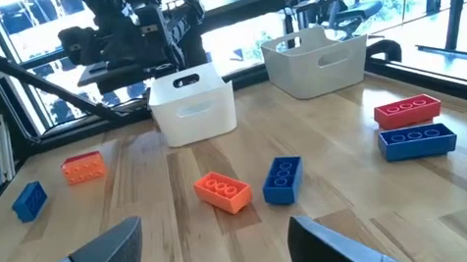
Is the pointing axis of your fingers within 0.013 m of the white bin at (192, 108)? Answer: No.
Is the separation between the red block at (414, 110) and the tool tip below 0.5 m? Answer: Yes.
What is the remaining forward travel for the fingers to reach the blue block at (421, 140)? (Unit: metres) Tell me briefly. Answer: Around 0.227 m forward.
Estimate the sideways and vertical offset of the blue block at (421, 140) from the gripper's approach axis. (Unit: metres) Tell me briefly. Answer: Go 0.233 m right and 0.028 m down.
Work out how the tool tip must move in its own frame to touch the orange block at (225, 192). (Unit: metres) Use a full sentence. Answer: Move the gripper 0.029 m right, 0.088 m down and 0.227 m forward.
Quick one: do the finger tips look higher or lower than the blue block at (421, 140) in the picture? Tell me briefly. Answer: The finger tips are lower in the picture.
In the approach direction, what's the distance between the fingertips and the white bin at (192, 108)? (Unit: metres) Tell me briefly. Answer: 0.416 m ahead.
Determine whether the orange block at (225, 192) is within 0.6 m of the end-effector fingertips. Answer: Yes.
